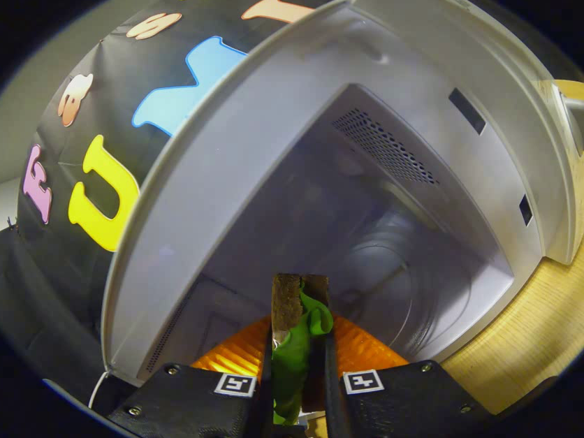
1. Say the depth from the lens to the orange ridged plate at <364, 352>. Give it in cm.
8.5 centimeters
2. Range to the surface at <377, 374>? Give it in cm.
6.0 centimeters
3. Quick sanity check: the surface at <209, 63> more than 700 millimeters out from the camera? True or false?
false
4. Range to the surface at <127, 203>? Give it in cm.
47.9 centimeters
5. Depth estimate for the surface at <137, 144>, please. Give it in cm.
44.7 centimeters
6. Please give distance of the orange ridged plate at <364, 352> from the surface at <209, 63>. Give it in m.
0.641 meters
